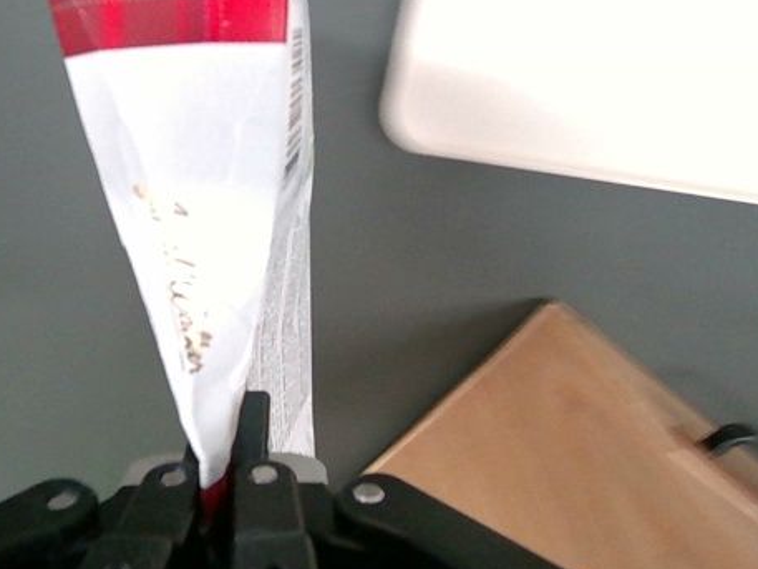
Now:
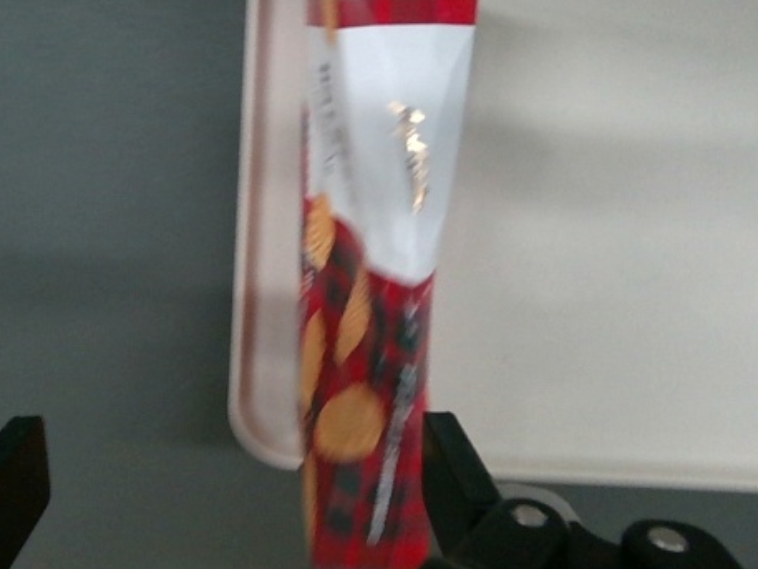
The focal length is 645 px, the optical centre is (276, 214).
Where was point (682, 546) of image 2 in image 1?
on the gripper
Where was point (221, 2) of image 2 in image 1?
out of view
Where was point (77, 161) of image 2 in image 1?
out of view
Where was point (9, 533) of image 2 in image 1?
on the gripper
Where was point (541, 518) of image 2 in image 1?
on the gripper
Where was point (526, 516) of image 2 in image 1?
on the gripper
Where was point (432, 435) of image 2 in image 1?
on the gripper
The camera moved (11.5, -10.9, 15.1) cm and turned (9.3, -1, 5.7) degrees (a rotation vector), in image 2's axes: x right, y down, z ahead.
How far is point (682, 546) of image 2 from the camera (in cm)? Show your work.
Same point in image 1: it moves with the camera, so can't triangulate
Estimated depth ~ 9.2 cm
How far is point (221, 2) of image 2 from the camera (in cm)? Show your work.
Same point in image 1: out of view, so can't triangulate
Estimated depth ~ 27.0 cm
